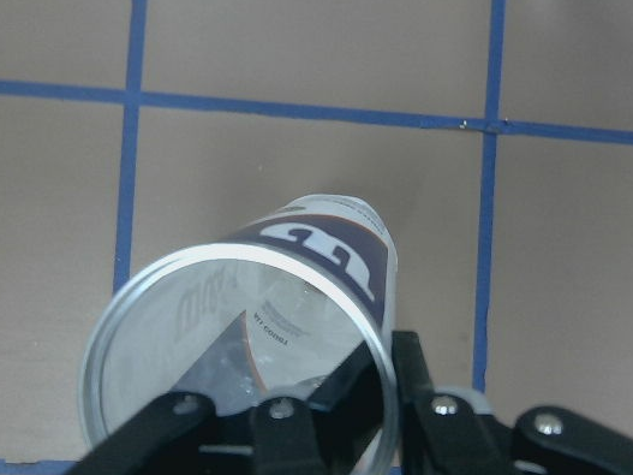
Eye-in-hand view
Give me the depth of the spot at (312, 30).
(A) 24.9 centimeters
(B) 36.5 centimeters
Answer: B
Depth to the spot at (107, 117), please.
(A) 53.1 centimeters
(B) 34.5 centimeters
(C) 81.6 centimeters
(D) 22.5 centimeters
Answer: B
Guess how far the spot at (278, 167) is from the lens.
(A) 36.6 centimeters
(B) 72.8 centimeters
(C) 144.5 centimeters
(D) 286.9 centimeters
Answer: A
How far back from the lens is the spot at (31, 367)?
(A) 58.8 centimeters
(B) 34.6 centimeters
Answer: B
